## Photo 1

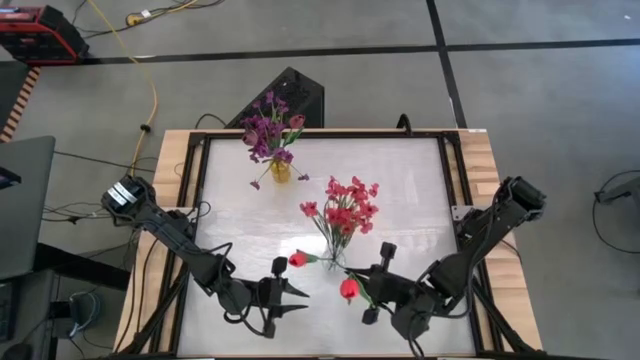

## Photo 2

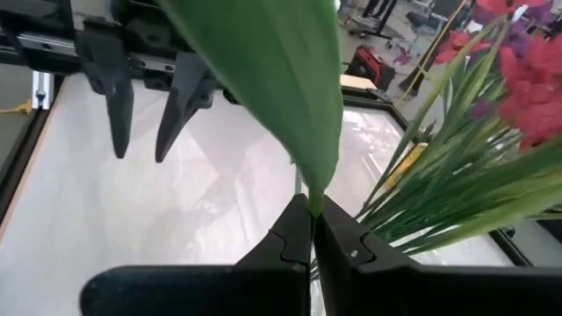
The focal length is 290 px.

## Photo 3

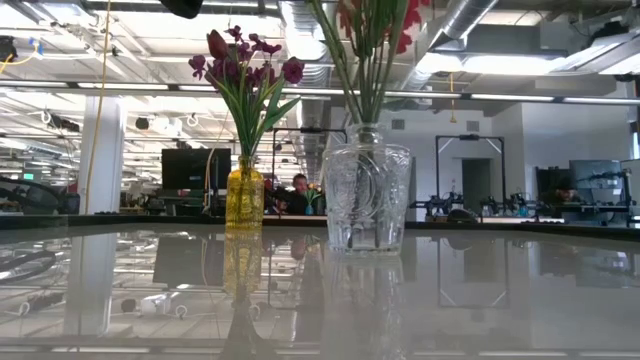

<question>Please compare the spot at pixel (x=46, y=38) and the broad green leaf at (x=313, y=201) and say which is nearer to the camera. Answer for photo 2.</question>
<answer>Between the broad green leaf at (x=313, y=201) and the spot at pixel (x=46, y=38), the nearer to the camera turns out to be the broad green leaf at (x=313, y=201).</answer>
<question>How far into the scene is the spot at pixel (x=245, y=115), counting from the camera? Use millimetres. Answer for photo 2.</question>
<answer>From where the picture was taken, the spot at pixel (x=245, y=115) is about 567 mm away.</answer>
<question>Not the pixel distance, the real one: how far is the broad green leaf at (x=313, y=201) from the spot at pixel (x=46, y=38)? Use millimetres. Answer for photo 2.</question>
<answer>Taking depth into account, the broad green leaf at (x=313, y=201) and the spot at pixel (x=46, y=38) are 217 mm apart.</answer>
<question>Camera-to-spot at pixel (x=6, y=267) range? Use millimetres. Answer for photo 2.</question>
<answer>The spot at pixel (x=6, y=267) sits 265 mm from the camera.</answer>
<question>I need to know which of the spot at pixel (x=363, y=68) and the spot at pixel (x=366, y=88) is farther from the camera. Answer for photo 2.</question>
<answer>Of the spot at pixel (x=363, y=68) and the spot at pixel (x=366, y=88), the more distant from the viewpoint is the spot at pixel (x=363, y=68).</answer>
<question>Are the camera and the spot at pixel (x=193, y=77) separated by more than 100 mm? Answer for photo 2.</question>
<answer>yes</answer>
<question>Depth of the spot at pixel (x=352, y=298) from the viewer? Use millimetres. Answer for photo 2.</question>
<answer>The camera sees the spot at pixel (x=352, y=298) at a depth of 61 mm.</answer>
